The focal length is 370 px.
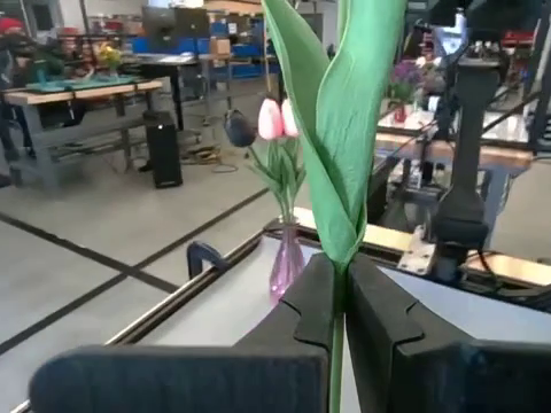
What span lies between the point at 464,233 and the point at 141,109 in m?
4.04

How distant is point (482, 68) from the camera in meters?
0.57

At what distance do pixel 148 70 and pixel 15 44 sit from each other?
1.16m

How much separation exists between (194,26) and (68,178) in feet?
7.71

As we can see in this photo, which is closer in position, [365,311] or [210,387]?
[210,387]

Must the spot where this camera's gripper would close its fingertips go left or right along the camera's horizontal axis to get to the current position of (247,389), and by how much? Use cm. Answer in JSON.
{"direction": "left", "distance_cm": 2.2}

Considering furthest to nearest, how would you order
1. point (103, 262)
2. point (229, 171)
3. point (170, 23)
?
point (170, 23) → point (229, 171) → point (103, 262)

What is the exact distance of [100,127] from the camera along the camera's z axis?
3.53m

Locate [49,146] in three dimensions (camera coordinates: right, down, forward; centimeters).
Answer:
(-190.0, -51.0, 329.4)

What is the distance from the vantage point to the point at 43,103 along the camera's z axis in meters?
3.19

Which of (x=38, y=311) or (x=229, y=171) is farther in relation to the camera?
(x=229, y=171)

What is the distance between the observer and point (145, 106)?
4113 mm

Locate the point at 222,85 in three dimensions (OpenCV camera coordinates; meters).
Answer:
(-0.773, -1.783, 5.568)

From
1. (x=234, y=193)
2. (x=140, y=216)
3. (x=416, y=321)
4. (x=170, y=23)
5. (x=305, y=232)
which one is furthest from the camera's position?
(x=170, y=23)

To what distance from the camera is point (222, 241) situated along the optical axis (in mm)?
2622

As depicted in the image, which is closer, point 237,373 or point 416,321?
point 237,373

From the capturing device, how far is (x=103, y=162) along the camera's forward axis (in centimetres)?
429.5

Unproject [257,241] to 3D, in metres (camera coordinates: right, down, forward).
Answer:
(-0.035, 0.073, 0.779)

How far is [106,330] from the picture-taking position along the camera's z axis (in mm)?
1855

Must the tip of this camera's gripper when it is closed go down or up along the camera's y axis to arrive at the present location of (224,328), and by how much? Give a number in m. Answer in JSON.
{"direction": "down", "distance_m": 0.164}

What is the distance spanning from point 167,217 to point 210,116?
2.92 m

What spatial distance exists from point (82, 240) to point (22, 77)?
1.74 metres

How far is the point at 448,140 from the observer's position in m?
1.58

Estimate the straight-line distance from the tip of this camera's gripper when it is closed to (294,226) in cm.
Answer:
46.0

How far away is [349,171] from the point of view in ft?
0.32

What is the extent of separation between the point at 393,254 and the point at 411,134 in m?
1.13

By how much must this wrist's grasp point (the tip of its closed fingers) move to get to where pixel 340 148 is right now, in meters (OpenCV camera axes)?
(-0.002, -0.035, -0.010)
